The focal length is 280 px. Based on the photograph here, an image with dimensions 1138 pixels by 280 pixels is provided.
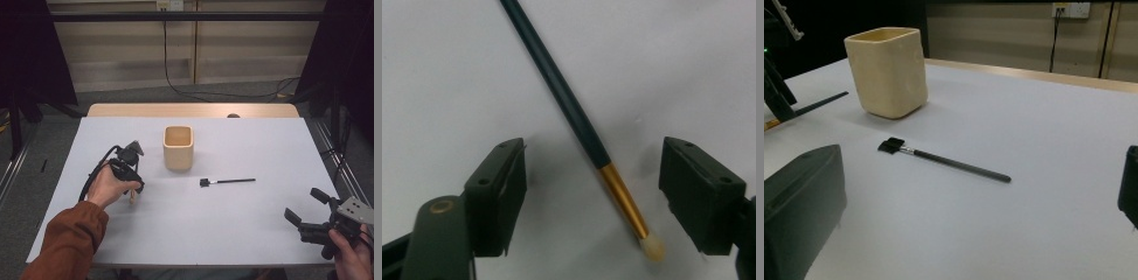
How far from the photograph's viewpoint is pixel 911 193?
0.877 feet

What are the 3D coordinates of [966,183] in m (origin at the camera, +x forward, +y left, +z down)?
(0.273, -0.015, 0.041)

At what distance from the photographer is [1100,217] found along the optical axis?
222mm

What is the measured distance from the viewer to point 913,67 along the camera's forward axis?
0.383 meters

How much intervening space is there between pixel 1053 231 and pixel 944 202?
0.094m

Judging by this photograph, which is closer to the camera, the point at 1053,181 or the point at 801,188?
the point at 801,188

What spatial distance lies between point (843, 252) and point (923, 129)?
0.188 metres

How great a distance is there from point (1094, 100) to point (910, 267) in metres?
0.336

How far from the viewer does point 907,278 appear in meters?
0.195

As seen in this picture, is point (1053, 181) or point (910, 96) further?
point (910, 96)

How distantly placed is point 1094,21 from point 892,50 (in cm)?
130.1

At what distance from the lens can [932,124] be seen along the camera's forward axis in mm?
380

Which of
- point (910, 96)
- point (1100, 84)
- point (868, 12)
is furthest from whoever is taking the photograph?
point (868, 12)

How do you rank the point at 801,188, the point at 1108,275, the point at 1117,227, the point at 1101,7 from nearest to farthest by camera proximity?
the point at 801,188
the point at 1108,275
the point at 1117,227
the point at 1101,7

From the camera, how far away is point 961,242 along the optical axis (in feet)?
0.706

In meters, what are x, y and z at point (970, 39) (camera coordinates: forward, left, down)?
(1.663, -0.116, -0.596)

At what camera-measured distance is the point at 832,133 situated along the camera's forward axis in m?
0.384

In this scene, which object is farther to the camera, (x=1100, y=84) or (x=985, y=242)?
(x=1100, y=84)

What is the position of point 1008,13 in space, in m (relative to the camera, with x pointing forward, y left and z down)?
(1.480, -0.305, -0.672)

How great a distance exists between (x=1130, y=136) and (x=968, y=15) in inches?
57.91

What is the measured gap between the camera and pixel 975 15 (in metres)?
1.573

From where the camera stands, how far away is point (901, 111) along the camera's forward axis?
1.285 feet

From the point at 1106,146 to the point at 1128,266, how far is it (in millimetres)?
146
